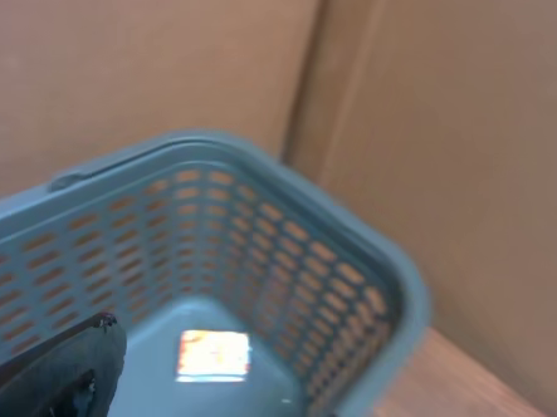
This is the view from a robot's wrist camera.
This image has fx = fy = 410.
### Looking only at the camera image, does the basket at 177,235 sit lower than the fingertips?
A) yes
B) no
B

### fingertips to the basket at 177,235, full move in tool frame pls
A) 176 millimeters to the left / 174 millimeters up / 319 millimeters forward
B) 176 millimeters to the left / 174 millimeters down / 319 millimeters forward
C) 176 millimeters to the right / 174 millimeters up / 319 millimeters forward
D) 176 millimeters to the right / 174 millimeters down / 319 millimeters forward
B

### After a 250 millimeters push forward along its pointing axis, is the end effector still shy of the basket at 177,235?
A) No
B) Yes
B

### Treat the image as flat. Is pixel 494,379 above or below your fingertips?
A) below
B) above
A

